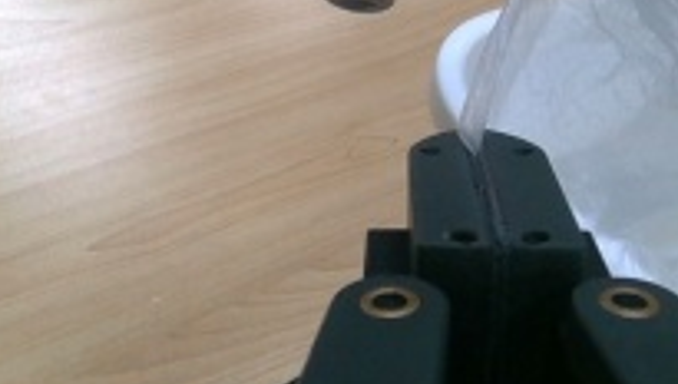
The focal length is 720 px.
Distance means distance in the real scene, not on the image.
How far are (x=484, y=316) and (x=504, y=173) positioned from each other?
0.03 meters

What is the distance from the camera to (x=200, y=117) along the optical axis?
370 millimetres

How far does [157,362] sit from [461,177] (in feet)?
0.64

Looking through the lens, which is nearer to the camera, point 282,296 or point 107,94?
point 282,296

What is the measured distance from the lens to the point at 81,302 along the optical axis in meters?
0.28

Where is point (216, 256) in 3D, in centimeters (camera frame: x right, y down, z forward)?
(-5.0, 2.7, 30.5)

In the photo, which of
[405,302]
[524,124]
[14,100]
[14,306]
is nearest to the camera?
[405,302]

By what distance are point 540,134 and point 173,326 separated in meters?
0.18

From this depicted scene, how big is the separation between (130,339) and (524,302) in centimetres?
21.7

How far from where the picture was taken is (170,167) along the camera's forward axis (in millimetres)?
343

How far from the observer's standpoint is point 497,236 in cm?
8.7

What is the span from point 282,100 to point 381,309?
317mm

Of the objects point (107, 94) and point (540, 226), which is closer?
point (540, 226)

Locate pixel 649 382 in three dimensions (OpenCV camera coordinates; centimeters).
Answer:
(2.8, 1.7, 6.1)

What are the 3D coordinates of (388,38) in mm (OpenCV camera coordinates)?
(32, -94, 445)

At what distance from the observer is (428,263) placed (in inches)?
3.35

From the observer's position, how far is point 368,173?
35.2 centimetres

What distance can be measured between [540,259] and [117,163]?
0.29 m

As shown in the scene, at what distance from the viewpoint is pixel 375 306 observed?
0.259 ft

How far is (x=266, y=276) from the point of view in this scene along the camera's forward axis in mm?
300

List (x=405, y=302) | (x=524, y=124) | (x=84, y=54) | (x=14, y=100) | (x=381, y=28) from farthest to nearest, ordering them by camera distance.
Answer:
1. (x=381, y=28)
2. (x=84, y=54)
3. (x=14, y=100)
4. (x=524, y=124)
5. (x=405, y=302)

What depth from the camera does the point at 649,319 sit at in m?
0.07
